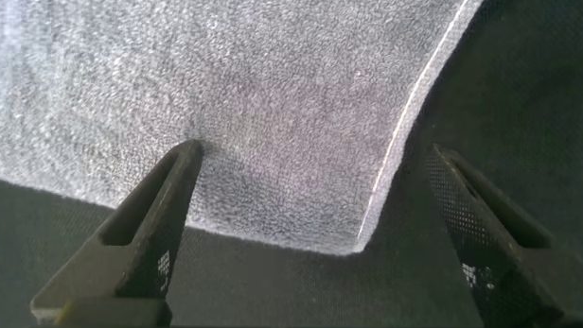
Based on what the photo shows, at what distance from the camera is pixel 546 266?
0.237 ft

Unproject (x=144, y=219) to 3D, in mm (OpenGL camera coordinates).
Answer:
(-42, -16, -86)

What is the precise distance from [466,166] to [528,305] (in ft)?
0.158

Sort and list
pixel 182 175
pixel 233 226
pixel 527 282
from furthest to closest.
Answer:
pixel 233 226
pixel 182 175
pixel 527 282

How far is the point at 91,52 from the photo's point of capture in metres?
0.127

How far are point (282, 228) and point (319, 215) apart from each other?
1.9 cm

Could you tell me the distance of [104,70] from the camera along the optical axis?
0.128m

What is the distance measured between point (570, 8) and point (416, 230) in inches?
4.08

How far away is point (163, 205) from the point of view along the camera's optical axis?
9.0 cm

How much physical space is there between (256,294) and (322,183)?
74 mm

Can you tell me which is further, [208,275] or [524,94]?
[208,275]

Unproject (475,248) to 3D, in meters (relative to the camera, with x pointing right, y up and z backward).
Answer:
(0.054, -0.025, -0.090)

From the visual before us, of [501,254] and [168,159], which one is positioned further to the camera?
[168,159]

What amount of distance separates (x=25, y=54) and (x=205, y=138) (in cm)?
8.3

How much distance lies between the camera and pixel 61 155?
0.140 metres

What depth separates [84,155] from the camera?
139mm

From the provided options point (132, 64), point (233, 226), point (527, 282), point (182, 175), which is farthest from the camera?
point (233, 226)

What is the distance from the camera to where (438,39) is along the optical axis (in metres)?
0.118

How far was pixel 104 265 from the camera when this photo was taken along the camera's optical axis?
0.071m

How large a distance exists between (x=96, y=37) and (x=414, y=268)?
0.176m

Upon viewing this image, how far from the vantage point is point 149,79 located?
128 millimetres

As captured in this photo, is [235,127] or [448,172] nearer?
[448,172]

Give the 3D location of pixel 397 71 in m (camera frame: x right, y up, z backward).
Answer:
(0.042, 0.037, -0.122)
